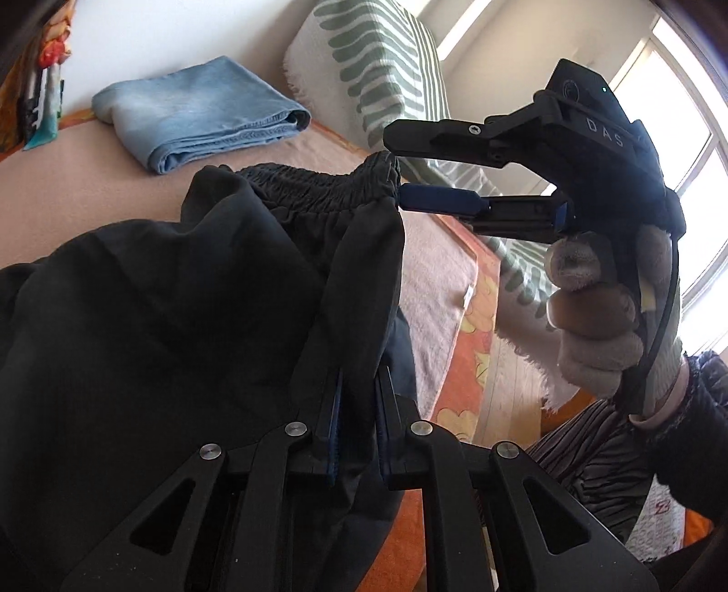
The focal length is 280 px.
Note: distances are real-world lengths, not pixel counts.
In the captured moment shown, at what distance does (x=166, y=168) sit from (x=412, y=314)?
10.20 inches

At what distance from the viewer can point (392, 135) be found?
0.102 m

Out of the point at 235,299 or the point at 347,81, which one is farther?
the point at 347,81

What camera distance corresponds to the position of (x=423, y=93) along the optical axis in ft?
2.073

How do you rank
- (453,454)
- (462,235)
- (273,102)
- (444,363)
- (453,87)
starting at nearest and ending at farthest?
(453,454) → (444,363) → (273,102) → (462,235) → (453,87)

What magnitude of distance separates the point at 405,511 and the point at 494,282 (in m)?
0.324

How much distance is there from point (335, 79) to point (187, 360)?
0.614 metres

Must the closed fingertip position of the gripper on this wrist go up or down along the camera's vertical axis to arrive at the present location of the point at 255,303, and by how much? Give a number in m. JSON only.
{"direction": "up", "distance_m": 0.035}

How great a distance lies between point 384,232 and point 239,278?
0.255 ft

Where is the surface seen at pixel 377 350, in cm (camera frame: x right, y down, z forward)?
(0.8, 2.1, 12.5)

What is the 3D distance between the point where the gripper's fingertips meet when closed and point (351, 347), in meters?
0.016

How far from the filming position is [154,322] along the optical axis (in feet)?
0.385

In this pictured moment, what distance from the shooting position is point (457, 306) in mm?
282

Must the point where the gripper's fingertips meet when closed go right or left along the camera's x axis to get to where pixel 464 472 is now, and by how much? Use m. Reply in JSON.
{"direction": "right", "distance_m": 0.026}

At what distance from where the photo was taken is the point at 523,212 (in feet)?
0.459

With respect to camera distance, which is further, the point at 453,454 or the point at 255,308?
the point at 255,308

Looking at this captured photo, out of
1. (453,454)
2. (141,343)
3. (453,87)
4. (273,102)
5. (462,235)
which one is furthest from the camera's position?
(453,87)

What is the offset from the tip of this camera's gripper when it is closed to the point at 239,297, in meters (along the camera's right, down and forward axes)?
(-0.062, -0.038, 0.005)

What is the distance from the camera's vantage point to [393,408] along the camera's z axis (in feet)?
0.287

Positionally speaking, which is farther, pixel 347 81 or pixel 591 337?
pixel 347 81

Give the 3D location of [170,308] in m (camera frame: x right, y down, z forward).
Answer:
(-0.099, 0.002, 0.123)

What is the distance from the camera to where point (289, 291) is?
14.0 cm

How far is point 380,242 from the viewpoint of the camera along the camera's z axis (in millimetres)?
132

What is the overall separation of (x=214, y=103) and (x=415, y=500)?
1.514 ft

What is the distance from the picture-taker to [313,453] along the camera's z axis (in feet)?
0.223

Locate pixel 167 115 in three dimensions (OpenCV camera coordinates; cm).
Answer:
(-21.4, -21.0, 20.3)

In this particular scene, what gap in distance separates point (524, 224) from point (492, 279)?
244 mm
